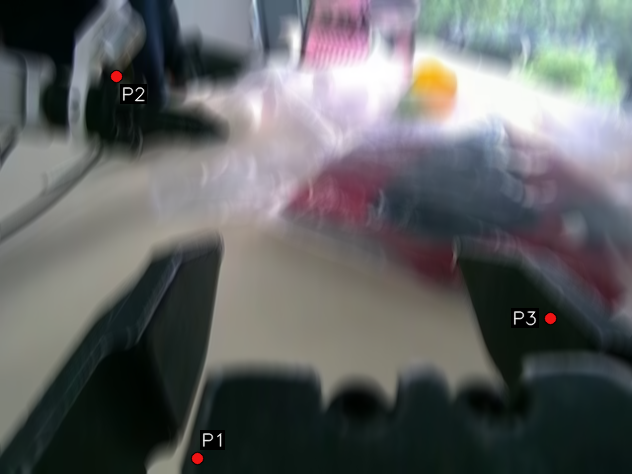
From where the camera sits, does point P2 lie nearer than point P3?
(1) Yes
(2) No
(2)

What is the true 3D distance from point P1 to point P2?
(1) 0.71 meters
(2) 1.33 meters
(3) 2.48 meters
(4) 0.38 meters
(4)

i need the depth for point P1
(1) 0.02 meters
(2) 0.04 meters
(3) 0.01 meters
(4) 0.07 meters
(2)

